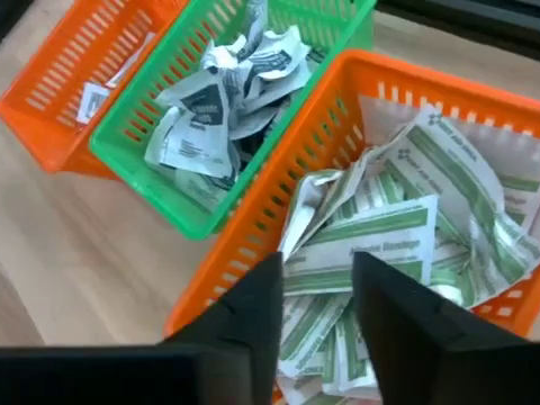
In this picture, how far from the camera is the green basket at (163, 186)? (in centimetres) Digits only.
20.4
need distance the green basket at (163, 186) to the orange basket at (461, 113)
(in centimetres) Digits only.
15.2
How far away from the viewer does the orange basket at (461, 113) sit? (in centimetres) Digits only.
14.3
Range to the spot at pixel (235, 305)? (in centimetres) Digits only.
7.1
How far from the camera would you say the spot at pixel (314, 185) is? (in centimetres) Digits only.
16.0
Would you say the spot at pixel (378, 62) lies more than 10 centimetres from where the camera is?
yes
